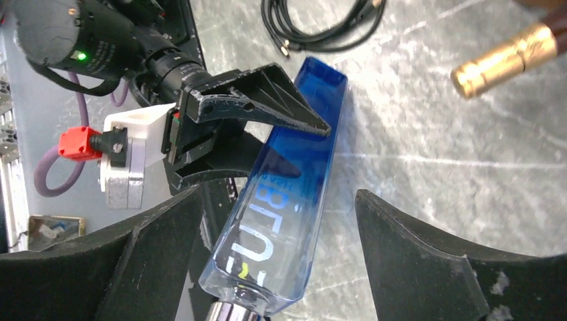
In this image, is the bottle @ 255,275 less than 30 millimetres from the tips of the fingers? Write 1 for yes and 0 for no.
0
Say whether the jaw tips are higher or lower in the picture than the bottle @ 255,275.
higher
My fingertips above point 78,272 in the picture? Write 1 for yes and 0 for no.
1
